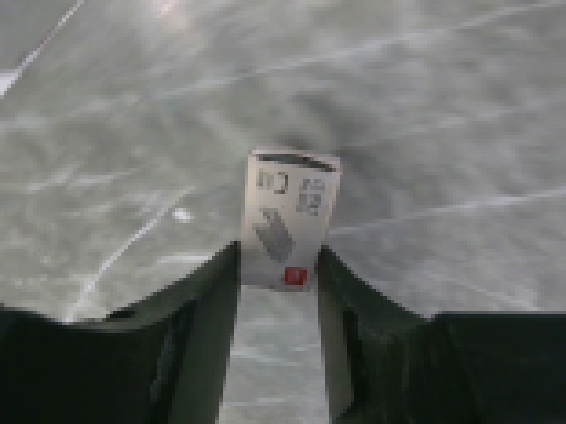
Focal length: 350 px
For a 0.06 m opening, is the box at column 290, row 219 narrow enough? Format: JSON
{"estimate": true}
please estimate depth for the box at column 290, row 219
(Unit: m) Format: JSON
{"estimate_m": 0.126}
